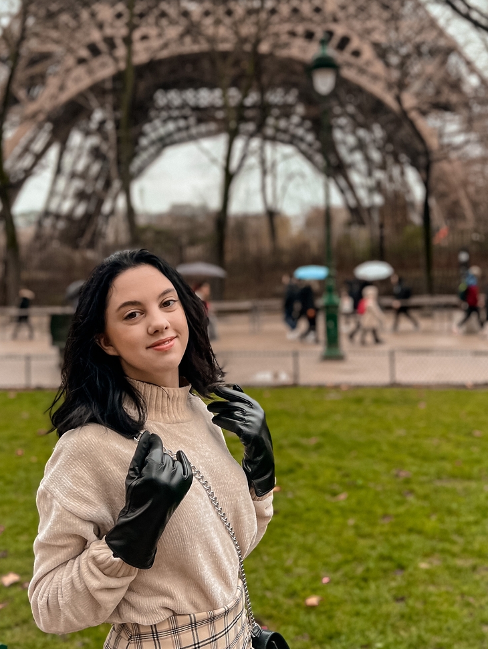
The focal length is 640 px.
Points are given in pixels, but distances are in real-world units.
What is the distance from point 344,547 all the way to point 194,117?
1213 inches

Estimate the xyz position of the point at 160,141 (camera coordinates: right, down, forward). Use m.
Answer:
(-4.72, -10.30, 35.87)

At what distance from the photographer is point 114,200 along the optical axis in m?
27.3

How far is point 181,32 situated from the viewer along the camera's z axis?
76.6 feet

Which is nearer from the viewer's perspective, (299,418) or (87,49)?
(299,418)

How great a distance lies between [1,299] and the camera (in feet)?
86.6

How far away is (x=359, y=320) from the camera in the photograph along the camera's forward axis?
16897 millimetres

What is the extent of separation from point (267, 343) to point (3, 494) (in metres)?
10.3

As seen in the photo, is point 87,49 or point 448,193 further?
point 448,193

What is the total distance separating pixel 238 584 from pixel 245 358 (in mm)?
9741

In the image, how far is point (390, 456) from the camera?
5.94 meters

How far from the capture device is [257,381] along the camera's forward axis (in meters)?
9.41

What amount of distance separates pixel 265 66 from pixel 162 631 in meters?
26.6

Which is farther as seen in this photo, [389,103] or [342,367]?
[389,103]

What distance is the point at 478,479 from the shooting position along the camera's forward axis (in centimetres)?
536

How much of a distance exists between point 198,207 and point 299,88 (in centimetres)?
932

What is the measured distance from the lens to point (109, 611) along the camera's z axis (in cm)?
133

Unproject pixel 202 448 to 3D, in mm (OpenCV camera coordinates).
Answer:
(-101, 300, 1543)

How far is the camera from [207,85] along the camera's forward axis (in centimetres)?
3095

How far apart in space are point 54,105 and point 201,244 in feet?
26.3

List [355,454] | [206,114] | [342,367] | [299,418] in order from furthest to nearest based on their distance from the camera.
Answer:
1. [206,114]
2. [342,367]
3. [299,418]
4. [355,454]

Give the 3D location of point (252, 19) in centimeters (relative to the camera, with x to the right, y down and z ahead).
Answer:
(31, -1124, 2346)

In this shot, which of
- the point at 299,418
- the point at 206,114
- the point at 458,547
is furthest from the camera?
the point at 206,114
